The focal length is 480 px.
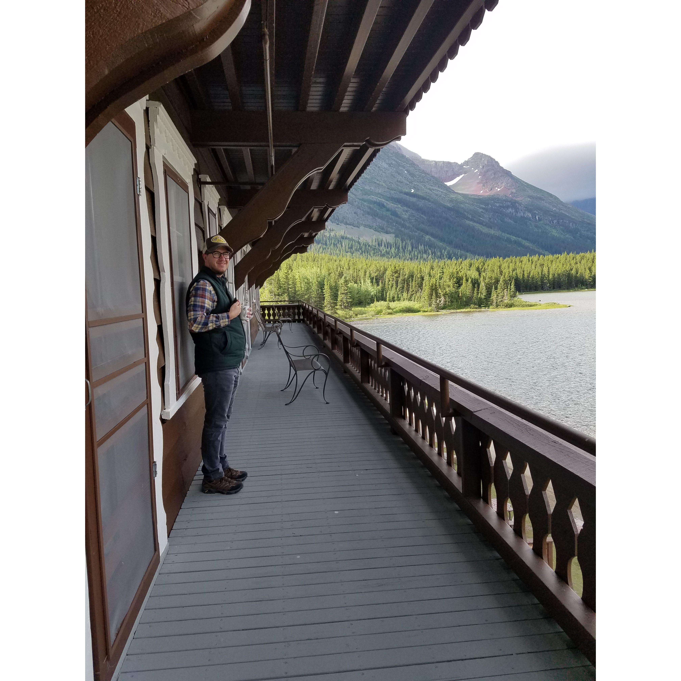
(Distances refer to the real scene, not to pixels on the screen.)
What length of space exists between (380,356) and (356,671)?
3.38 m

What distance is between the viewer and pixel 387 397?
4.99 m

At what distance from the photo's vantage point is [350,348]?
7.41 m

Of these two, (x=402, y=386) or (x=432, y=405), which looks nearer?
(x=432, y=405)

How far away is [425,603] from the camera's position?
1.90 metres

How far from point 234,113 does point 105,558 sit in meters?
3.25

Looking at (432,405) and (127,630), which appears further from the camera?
(432,405)

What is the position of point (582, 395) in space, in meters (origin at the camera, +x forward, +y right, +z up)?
(12.80, 6.47, -1.47)

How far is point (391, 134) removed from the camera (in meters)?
3.79

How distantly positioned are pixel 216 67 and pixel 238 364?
1.90 metres

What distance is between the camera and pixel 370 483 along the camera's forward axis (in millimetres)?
3154

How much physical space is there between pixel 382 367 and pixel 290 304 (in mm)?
17675

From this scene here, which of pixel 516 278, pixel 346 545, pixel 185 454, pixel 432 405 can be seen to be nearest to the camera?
pixel 346 545

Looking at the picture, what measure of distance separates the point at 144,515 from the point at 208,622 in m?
0.49

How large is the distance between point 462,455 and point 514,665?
1.14 metres

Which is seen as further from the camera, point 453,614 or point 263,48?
point 263,48

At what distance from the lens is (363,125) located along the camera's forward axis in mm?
3729

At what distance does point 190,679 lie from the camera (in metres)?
1.54

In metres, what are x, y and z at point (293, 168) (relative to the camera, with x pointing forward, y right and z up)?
(3.71, -0.36, 1.33)

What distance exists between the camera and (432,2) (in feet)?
7.40

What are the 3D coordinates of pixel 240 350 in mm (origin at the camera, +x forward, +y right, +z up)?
(2926, -610, -58)

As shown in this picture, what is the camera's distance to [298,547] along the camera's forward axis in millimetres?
2371

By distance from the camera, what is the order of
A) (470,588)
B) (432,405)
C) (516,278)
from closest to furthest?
(470,588) < (432,405) < (516,278)
